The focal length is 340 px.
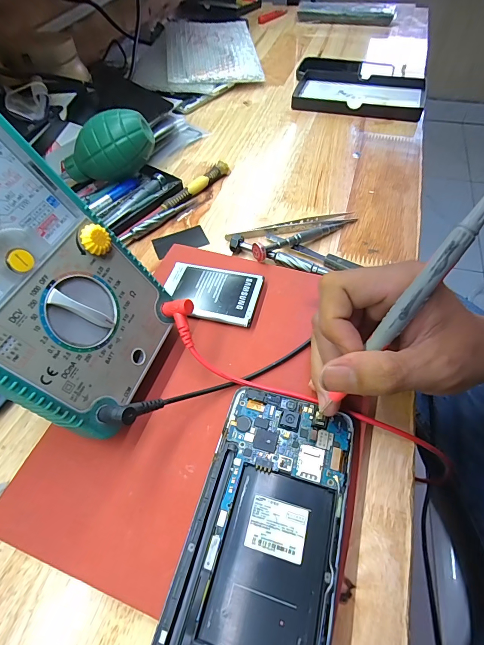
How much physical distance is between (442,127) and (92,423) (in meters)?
2.38

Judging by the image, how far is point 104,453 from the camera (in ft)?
0.69

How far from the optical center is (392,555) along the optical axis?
0.18 m

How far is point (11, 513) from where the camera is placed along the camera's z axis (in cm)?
19.3

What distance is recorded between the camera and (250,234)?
328 millimetres

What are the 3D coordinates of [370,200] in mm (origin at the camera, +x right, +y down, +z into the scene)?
(138, -130, 360)

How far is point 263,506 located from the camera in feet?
0.61

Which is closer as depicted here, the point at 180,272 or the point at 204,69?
the point at 180,272

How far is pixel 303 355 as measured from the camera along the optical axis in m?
0.24

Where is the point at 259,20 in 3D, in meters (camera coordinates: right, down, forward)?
(0.039, -0.685, 0.763)

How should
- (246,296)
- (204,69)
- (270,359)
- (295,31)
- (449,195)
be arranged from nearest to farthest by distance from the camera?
1. (270,359)
2. (246,296)
3. (204,69)
4. (295,31)
5. (449,195)

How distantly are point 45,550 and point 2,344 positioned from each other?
116 millimetres

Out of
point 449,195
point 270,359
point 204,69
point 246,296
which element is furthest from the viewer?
point 449,195

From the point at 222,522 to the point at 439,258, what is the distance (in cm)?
17.2

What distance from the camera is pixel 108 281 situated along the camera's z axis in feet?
0.67

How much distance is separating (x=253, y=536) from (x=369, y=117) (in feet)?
1.71

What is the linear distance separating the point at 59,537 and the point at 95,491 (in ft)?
0.09

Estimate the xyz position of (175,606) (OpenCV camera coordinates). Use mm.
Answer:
(-32, 137, 163)

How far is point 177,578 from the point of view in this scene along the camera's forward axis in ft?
0.55

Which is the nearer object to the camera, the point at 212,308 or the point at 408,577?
the point at 408,577

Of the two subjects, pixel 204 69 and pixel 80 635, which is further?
pixel 204 69

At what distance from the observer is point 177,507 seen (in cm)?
19.0

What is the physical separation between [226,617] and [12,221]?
0.723 feet
